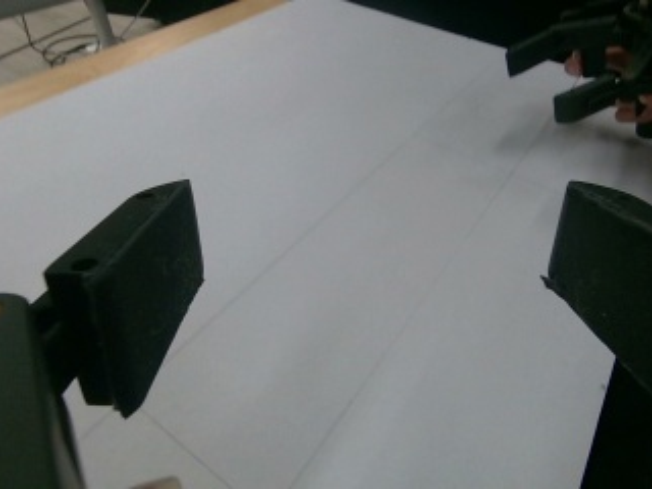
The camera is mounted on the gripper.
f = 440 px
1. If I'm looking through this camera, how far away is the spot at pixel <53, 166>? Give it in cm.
Roughly 35 cm.
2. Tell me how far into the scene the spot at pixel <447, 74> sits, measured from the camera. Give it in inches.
Around 19 in.
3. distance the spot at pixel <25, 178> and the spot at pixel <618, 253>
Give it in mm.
They're about 381 mm apart.
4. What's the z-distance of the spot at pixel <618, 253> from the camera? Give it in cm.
It's 8 cm away.
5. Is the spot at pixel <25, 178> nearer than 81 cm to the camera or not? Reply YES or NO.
YES
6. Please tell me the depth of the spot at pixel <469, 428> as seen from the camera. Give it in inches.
Looks like 8 in.
